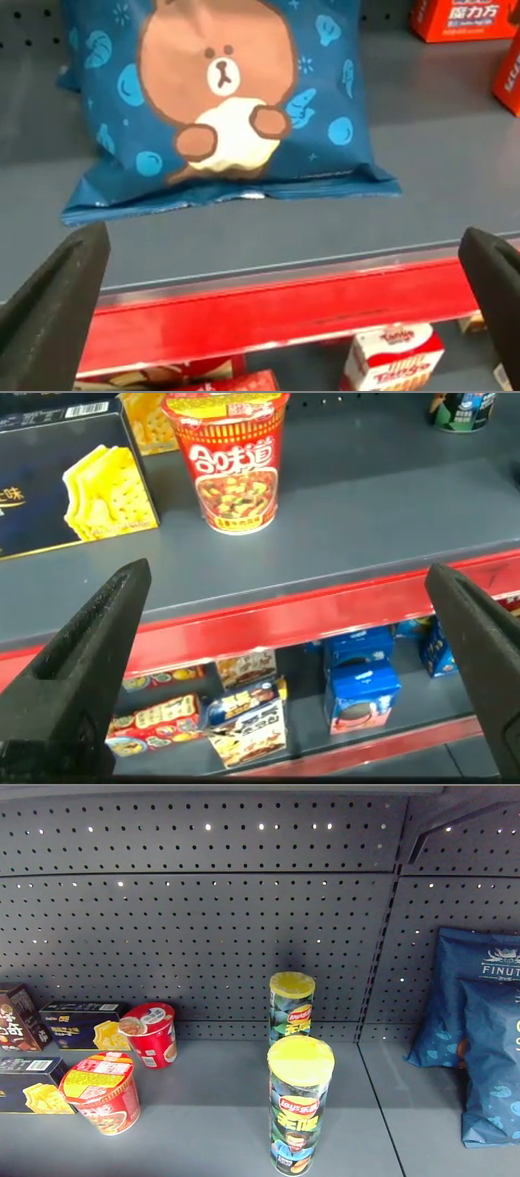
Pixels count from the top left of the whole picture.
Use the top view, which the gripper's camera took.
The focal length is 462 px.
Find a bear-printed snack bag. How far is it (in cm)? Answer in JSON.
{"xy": [222, 92], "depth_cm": 24.7}
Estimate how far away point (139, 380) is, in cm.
55.7
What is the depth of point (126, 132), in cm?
25.1
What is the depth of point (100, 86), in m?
0.250
